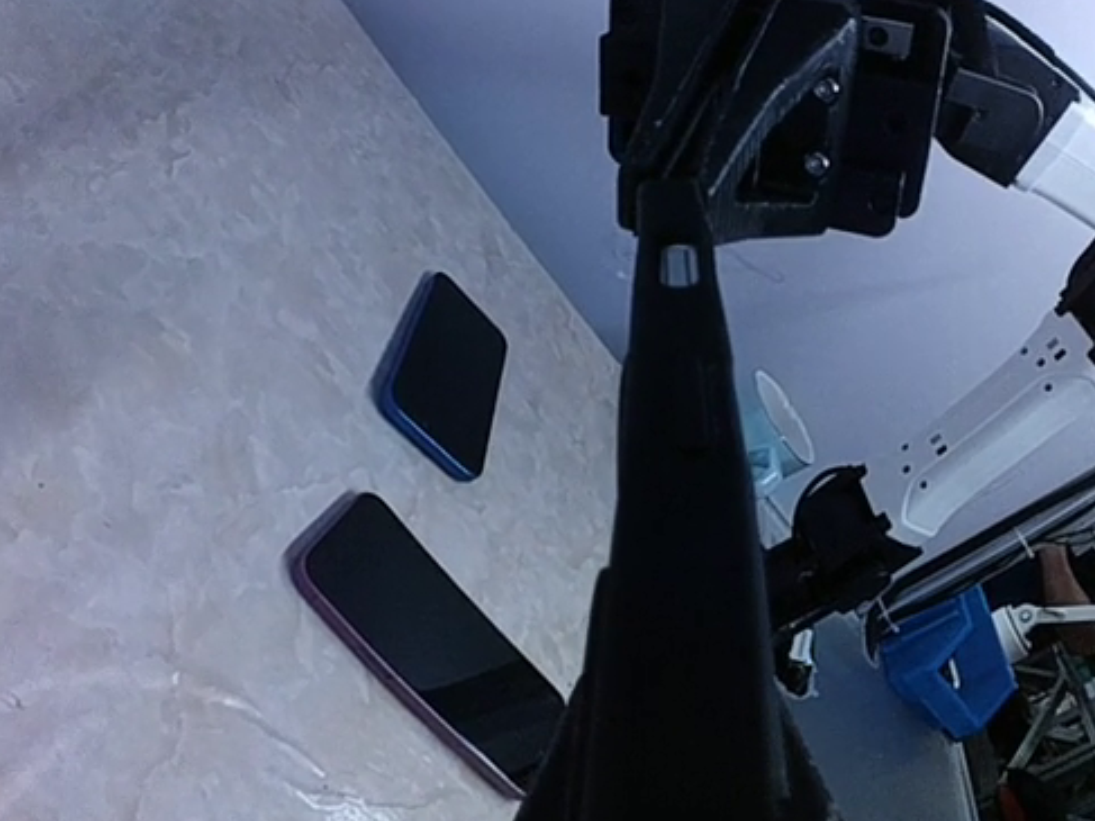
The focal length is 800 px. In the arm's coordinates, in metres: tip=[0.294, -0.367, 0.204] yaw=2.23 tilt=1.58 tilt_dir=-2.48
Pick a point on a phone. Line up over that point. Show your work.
Phone: pixel (360, 567)
Spot straight below the gripper: below the image
Offset right in the image ~ 0.034 m
Offset up in the image ~ 0.165 m
Image right, in the arm's axes = (cos(yaw), sin(yaw)) = (cos(2.23), sin(2.23)) = (-0.612, 0.790)
Image up, in the arm's axes = (-sin(yaw), cos(yaw)) = (-0.790, -0.612)
Move = offset right * image right + offset up * image up = 0.034 * (-0.612, 0.790) + 0.165 * (-0.790, -0.612) = (-0.151, -0.074) m
Goal = tip + move = (0.294, -0.367) + (-0.151, -0.074) = (0.143, -0.441) m
Length of the move = sqrt((-0.151)**2 + (-0.074)**2) = 0.168 m
Lined up before moving (within 0.02 m)? 0.168 >= 0.02, so no
